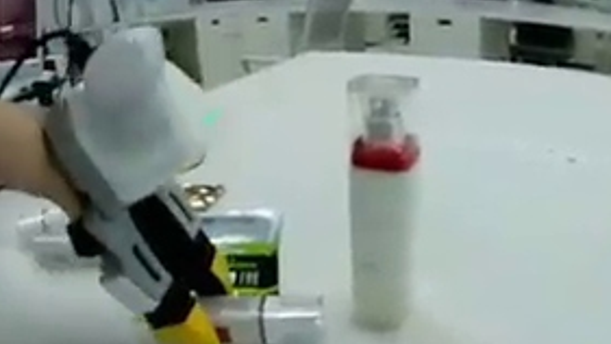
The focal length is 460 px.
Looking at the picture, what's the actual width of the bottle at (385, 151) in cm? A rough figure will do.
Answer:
4 centimeters.
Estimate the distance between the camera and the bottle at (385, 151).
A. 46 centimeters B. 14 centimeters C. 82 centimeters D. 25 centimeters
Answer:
D
